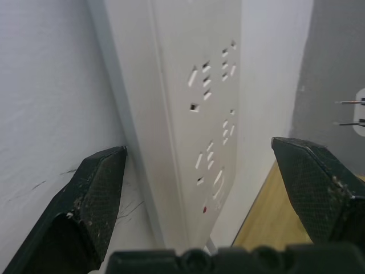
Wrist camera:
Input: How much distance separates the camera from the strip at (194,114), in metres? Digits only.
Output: 0.099
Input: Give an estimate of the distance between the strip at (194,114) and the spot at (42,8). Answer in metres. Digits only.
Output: 0.065
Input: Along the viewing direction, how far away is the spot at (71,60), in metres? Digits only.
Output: 0.078
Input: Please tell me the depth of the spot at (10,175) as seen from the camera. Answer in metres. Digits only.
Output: 0.073
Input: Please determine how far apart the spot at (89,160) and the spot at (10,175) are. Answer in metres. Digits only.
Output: 0.026
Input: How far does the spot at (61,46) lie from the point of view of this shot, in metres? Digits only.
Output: 0.075
